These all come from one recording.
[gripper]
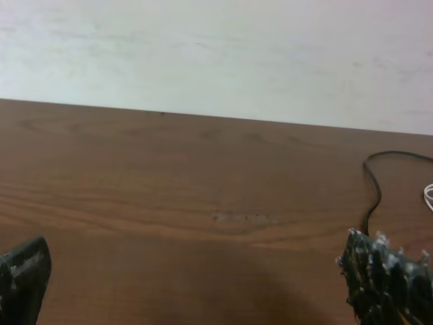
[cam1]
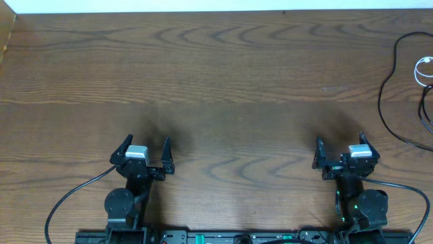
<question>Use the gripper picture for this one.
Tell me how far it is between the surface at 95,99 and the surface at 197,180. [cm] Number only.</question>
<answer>32.0</answer>
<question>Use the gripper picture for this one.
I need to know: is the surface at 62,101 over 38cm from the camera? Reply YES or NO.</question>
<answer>YES.</answer>
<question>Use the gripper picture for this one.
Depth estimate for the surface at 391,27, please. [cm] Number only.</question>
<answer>54.0</answer>
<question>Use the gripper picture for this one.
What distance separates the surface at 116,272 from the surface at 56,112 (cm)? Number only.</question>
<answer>40.6</answer>
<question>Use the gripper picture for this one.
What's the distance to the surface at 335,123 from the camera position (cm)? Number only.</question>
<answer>63.5</answer>
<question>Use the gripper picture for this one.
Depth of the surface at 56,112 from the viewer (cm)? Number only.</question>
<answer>54.8</answer>
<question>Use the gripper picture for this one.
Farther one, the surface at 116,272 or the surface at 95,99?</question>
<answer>surface at 95,99</answer>
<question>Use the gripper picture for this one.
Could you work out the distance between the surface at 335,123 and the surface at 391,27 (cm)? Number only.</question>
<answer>19.3</answer>
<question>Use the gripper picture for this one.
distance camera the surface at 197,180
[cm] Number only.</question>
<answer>41.7</answer>
